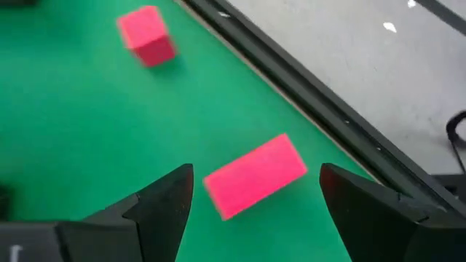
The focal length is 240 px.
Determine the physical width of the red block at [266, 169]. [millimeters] roughly 29 millimeters
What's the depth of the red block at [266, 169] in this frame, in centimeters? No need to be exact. roughly 15 centimeters
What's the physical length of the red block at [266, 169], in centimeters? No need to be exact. roughly 6 centimeters
